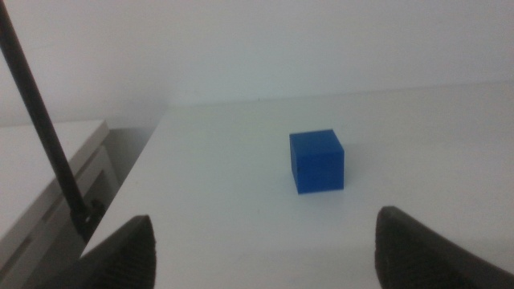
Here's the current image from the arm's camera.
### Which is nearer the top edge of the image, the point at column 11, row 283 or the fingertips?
the fingertips

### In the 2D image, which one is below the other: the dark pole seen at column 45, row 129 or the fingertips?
the fingertips

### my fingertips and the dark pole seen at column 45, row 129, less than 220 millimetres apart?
nope

